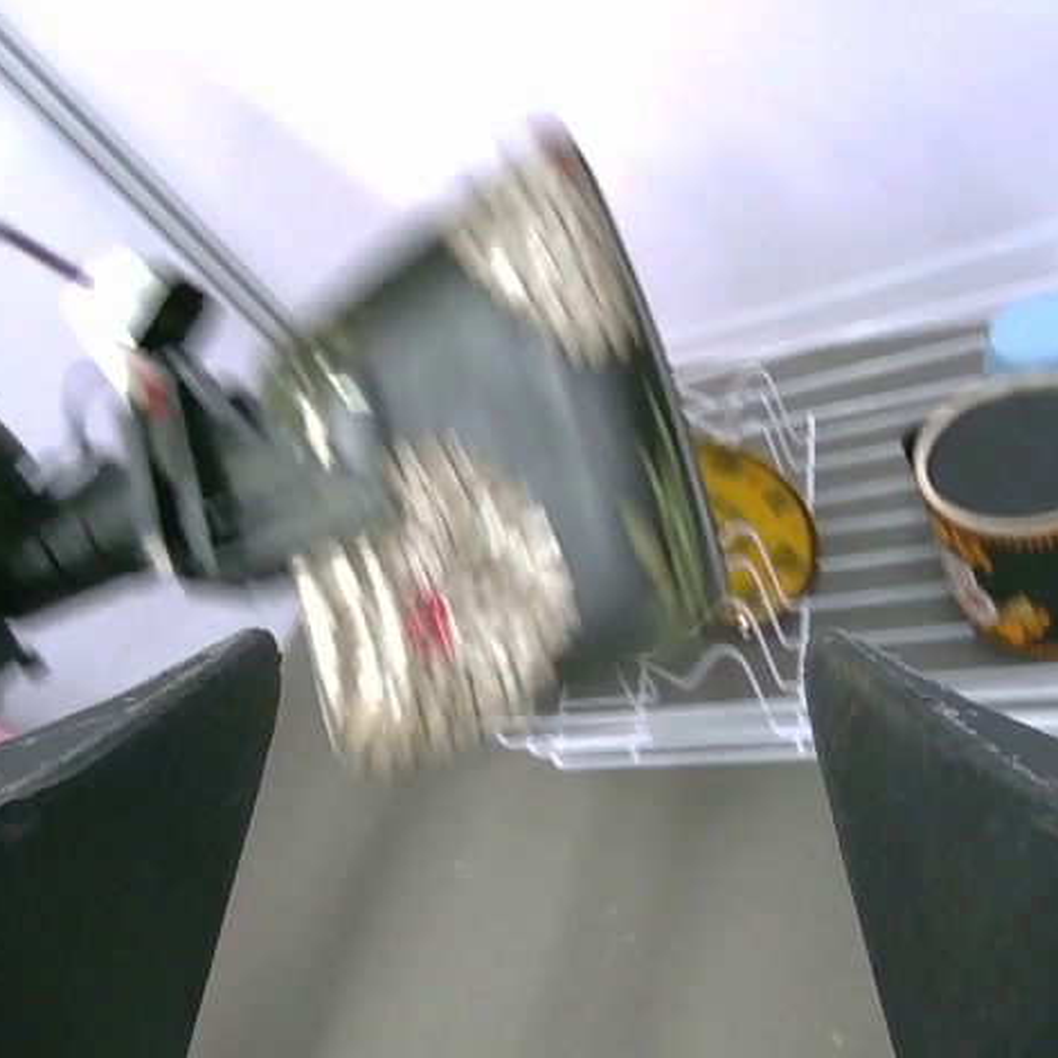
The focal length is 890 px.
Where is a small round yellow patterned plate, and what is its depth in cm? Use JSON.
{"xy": [750, 494], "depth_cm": 56.1}
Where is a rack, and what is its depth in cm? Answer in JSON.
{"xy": [816, 381], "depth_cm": 70.6}
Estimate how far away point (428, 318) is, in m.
0.34
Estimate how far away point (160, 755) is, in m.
0.10
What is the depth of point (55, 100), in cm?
77.7
